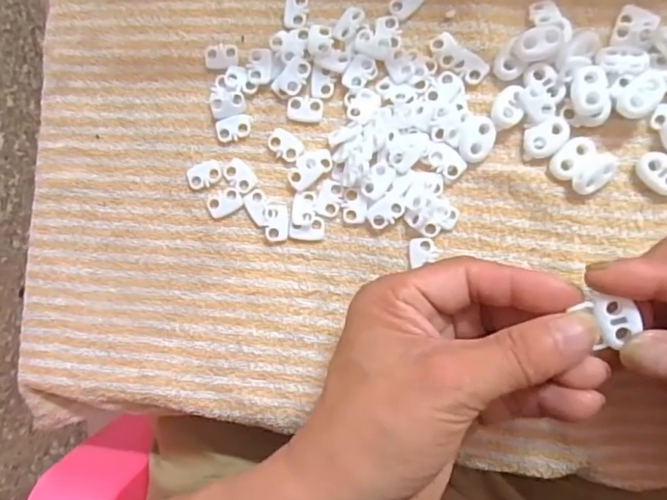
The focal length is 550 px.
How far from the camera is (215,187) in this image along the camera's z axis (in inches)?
11.17

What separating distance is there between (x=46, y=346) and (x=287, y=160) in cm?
16.7

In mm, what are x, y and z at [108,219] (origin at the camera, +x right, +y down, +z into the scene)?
(-124, -17, 290)

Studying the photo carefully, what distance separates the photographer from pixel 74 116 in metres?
0.292

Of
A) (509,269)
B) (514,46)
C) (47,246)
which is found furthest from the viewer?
(47,246)

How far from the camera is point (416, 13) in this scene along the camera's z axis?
28.0cm

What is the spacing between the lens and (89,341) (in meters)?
0.290

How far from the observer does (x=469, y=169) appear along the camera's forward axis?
0.277 meters

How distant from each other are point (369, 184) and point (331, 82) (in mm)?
57

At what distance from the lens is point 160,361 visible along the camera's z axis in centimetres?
28.6

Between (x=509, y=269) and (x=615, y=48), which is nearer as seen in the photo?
(x=509, y=269)

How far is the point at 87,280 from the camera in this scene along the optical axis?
0.289 m

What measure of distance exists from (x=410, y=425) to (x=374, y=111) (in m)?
0.152

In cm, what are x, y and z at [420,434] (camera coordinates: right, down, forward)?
(3.1, 6.5, 19.9)

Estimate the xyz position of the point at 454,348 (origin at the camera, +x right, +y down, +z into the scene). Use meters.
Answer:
(0.045, 0.037, 0.211)

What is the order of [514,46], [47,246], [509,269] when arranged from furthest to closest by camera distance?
[47,246]
[514,46]
[509,269]

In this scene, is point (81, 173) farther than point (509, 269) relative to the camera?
Yes

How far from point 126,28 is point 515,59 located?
206 mm

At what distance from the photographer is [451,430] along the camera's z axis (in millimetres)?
202

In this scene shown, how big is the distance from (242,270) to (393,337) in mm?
100

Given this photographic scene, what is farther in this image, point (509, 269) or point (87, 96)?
point (87, 96)

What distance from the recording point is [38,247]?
29.3 cm

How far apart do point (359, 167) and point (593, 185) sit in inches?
4.32
